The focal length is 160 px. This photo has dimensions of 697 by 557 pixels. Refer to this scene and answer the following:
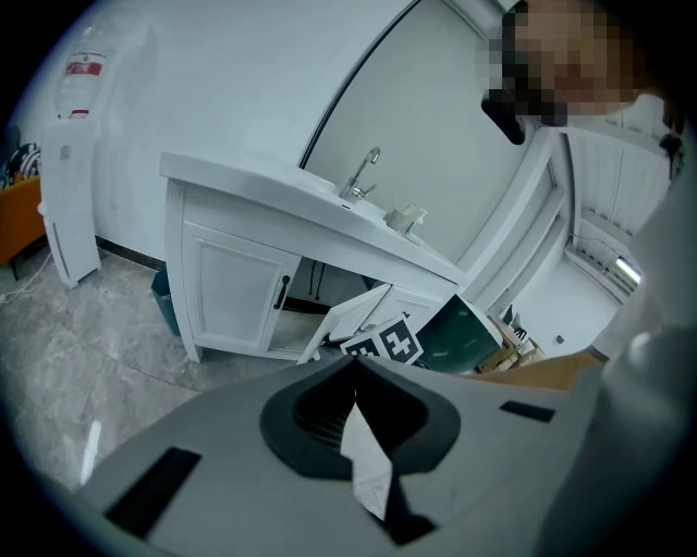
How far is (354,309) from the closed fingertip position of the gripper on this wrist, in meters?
0.259

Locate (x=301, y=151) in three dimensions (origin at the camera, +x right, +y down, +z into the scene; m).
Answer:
(-0.222, -0.548, 0.595)

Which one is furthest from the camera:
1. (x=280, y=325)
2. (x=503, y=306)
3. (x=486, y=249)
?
(x=503, y=306)

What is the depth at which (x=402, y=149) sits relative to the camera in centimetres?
79.3

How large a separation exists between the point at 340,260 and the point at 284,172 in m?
0.533

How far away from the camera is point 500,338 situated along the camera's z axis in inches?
44.77

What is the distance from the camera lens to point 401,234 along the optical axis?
81.2cm

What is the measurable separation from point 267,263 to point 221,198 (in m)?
0.177

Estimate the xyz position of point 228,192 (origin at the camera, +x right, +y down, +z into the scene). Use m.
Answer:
(-0.219, -0.152, 0.230)

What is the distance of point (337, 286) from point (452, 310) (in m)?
0.672

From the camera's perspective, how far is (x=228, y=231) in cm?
29.8

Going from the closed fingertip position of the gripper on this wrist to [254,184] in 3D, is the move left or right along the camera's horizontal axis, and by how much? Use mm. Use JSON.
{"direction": "left", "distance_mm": 179}

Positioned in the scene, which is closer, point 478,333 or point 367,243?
point 367,243

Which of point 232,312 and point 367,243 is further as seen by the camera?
point 232,312

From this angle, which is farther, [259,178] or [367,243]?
[367,243]

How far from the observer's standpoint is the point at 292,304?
38.97 inches

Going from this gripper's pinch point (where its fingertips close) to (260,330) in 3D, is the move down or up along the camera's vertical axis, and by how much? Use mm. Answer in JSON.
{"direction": "down", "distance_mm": 124}

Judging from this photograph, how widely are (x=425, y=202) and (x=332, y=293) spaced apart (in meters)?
0.879

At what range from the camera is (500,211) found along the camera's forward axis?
1166mm

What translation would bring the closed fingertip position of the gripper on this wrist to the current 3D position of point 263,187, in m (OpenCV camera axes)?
(-0.165, -0.212, 0.138)

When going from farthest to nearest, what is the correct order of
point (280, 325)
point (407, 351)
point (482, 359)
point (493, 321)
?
point (493, 321)
point (482, 359)
point (280, 325)
point (407, 351)

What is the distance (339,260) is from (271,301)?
23.0 cm

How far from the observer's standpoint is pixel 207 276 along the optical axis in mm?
342

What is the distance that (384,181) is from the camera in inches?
34.96

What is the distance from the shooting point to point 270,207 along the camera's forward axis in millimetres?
296

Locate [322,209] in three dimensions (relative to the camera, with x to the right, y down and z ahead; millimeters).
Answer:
(-57, -134, 305)

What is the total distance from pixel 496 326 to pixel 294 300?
207.1 centimetres
